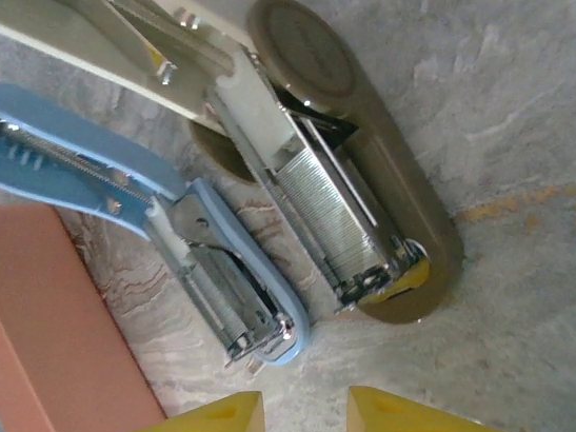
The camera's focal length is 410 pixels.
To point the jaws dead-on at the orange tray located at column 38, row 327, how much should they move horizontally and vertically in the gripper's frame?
Move 116 millimetres to the left and 33 millimetres down.
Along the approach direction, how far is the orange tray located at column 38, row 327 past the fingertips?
79 millimetres in the pointing direction.
